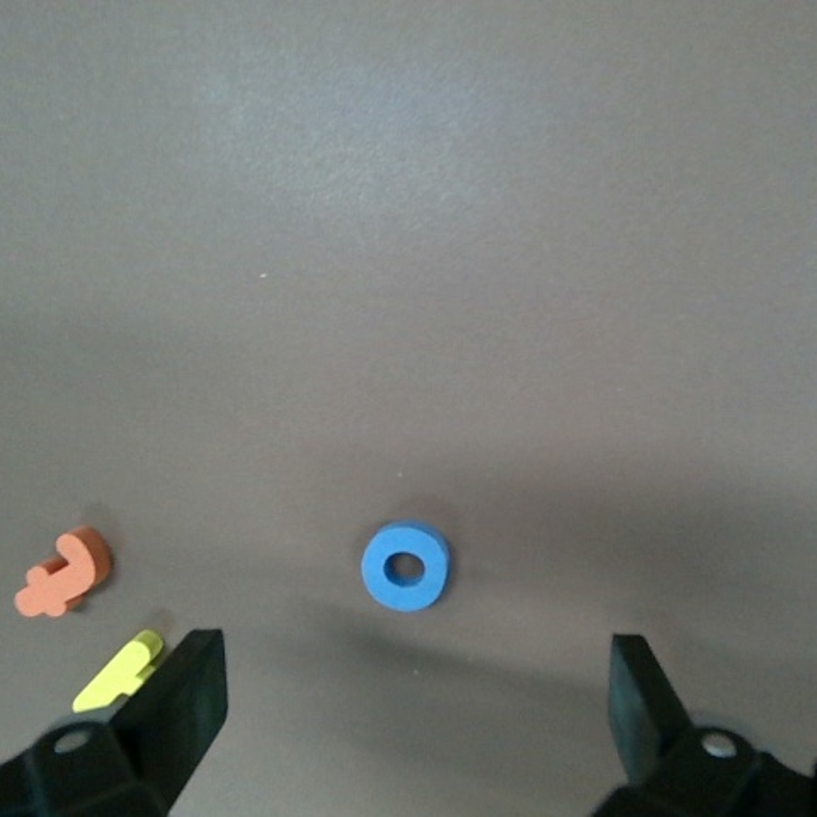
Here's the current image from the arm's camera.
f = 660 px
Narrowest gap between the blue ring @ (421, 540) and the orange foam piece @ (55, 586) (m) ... 0.078 m
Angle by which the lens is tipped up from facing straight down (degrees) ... 12°
